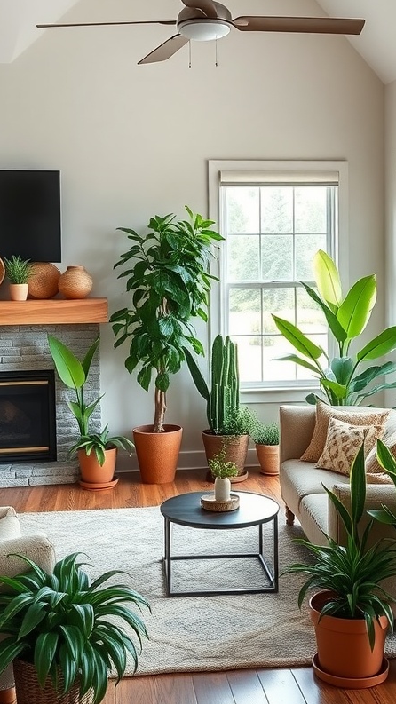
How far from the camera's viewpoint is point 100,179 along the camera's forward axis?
613 centimetres

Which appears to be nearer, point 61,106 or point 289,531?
point 289,531

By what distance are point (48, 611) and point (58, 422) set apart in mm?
3393

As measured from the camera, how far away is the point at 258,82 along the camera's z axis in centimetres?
621

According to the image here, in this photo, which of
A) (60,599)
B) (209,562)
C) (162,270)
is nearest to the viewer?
(60,599)

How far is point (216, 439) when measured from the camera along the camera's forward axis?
600cm

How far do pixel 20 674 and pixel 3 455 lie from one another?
343cm

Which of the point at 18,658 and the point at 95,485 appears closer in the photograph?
the point at 18,658

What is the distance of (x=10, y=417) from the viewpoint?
6195mm

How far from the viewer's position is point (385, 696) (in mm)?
3038

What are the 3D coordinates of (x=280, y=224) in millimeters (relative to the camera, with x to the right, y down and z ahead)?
(621, -966, 6413)

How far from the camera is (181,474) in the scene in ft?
20.6

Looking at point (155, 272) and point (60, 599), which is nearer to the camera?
point (60, 599)

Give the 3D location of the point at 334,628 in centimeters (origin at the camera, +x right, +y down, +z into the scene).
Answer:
(50, 101, 310)

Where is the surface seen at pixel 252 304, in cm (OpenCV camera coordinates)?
(42, -36, 647)

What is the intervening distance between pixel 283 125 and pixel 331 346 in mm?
1693

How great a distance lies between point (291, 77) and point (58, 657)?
474 centimetres

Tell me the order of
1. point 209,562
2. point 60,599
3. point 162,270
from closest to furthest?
1. point 60,599
2. point 209,562
3. point 162,270

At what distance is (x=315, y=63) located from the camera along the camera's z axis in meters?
6.24

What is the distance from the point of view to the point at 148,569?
4.34m

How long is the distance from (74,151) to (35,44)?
774mm

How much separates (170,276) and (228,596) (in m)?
2.42

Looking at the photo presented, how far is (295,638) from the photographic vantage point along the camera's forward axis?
139 inches
